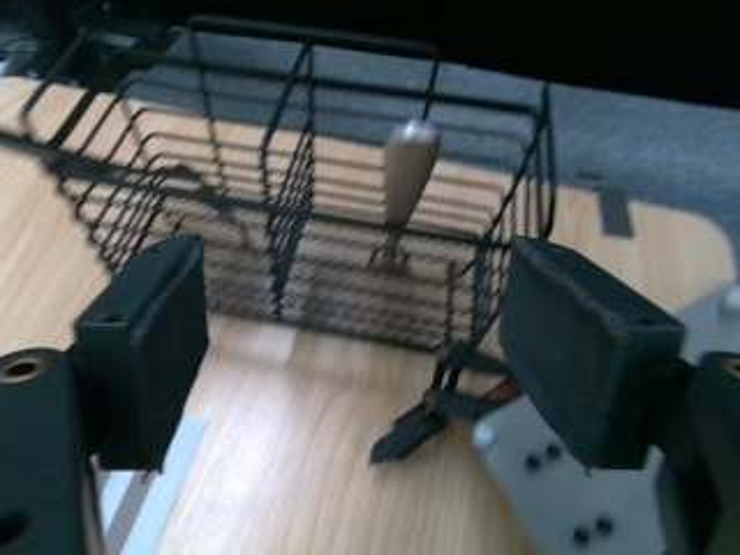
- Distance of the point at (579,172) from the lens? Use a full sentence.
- In camera coordinates, the point at (579,172) has a depth of 1316 mm.
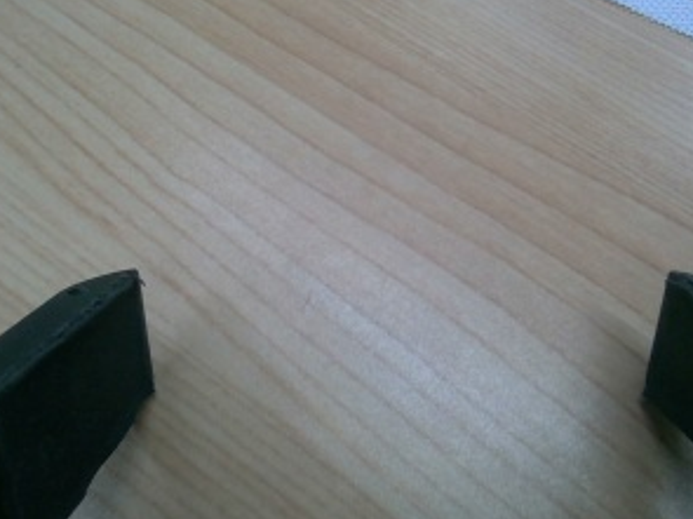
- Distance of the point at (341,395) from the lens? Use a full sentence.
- In camera coordinates, the point at (341,395) has a depth of 98 mm.
